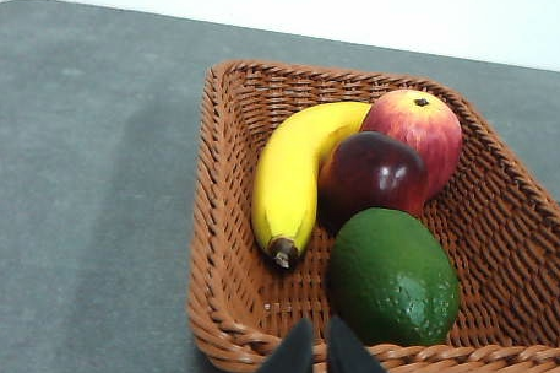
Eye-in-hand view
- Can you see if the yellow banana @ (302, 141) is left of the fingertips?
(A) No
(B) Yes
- B
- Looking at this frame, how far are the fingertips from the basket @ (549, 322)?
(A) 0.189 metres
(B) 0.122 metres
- A
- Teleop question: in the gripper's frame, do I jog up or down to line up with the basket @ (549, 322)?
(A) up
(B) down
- B
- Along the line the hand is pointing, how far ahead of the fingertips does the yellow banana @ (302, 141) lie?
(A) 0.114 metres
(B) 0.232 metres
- B
